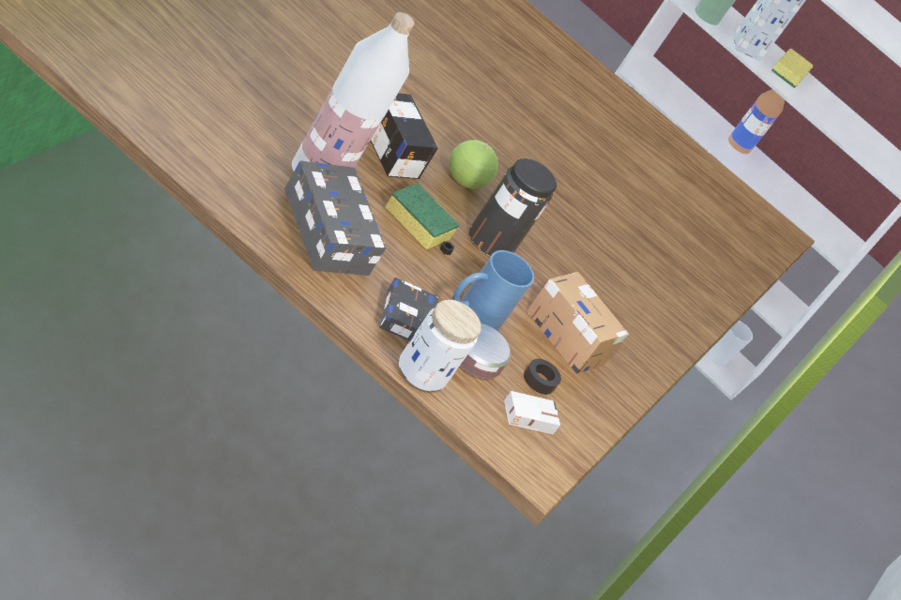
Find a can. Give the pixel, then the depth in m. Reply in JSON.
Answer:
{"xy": [487, 354], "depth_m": 2.406}

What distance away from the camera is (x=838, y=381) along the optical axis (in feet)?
14.519

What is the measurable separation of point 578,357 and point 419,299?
0.268 metres

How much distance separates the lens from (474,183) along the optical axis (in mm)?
2693

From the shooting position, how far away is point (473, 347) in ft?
7.883

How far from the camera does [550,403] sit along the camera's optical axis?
7.924 ft

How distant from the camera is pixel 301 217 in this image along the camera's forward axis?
245.2cm

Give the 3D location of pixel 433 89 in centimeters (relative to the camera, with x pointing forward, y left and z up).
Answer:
(288.3, 3.0, 36.3)

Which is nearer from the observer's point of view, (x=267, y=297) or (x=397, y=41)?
(x=397, y=41)

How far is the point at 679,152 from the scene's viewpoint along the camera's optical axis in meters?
3.126

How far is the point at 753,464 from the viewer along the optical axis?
4008mm

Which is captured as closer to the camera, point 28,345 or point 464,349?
point 464,349

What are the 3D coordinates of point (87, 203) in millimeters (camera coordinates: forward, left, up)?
(3560, 772, 205)

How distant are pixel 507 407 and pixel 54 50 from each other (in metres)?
0.855

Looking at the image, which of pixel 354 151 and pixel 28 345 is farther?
pixel 28 345

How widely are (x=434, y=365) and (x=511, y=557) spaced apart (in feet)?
3.973

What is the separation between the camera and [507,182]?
255.5 cm

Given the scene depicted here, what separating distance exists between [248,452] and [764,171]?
1486mm

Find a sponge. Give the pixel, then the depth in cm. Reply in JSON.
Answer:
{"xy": [421, 216], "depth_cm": 256.4}
